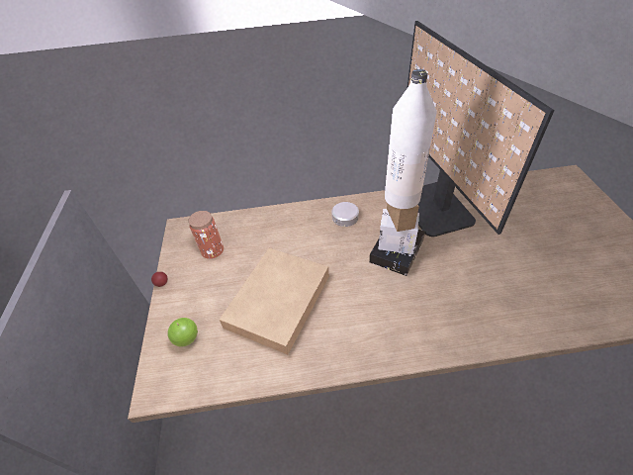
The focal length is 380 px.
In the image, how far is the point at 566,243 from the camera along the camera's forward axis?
108.8 cm

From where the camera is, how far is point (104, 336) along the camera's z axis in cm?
121.1

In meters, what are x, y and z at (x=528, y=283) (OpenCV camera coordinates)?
(0.561, 0.122, 1.004)

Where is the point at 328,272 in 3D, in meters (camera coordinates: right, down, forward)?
(0.034, 0.097, 1.044)

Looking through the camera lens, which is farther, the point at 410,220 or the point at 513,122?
the point at 410,220

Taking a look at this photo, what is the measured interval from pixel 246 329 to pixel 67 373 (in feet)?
1.716

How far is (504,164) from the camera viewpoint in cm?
84.7

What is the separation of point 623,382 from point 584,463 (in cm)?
41.3

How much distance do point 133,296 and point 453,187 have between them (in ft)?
3.984

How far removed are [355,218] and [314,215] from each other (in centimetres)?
14.2

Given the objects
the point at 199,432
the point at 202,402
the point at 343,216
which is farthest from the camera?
the point at 199,432

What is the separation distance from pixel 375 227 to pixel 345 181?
141.8cm

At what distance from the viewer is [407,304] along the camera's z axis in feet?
3.221

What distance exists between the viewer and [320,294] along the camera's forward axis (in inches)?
40.09

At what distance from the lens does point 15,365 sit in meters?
0.836

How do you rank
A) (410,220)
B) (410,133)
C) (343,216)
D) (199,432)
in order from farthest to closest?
(199,432)
(343,216)
(410,220)
(410,133)

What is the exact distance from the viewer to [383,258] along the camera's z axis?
1.040 meters

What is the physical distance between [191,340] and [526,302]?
842 millimetres

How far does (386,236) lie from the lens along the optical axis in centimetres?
101.6

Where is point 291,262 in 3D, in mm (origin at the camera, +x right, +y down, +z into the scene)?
(-69, 69, 1042)

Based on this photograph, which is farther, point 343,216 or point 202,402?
point 343,216

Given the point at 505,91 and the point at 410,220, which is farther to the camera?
the point at 410,220

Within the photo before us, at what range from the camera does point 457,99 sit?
3.127 feet
